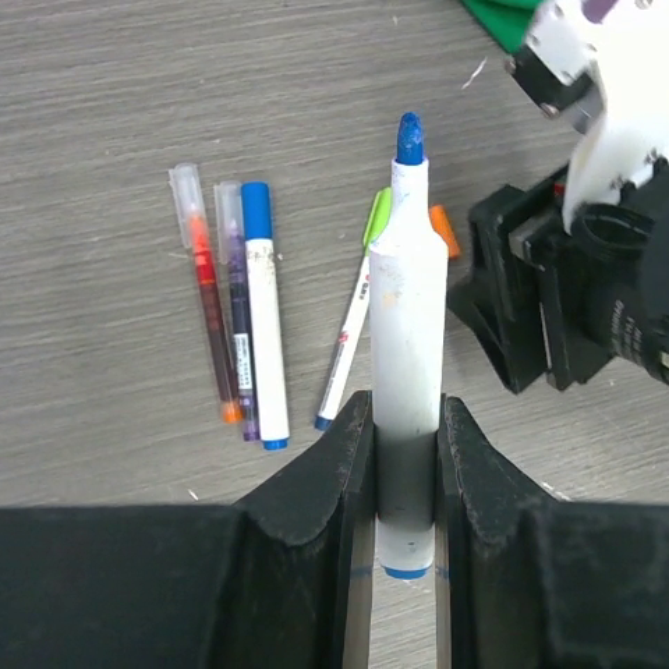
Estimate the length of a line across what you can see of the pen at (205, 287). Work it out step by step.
Physical size ≈ 14.2 cm
Endpoints: (181, 163), (233, 422)
Apparent size = sqrt((233 - 181)^2 + (422 - 163)^2) = 264 px
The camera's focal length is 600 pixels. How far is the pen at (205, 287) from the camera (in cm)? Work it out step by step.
Depth = focal length * physical size / apparent size = 600 * 14.2 / 264 = 32.3 cm
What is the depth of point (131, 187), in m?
0.33
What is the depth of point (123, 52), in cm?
32.7
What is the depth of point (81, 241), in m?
0.32
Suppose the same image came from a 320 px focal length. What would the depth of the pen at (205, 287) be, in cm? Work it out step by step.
Depth = focal length * physical size / apparent size = 320 * 14.2 / 264 = 17.2 cm
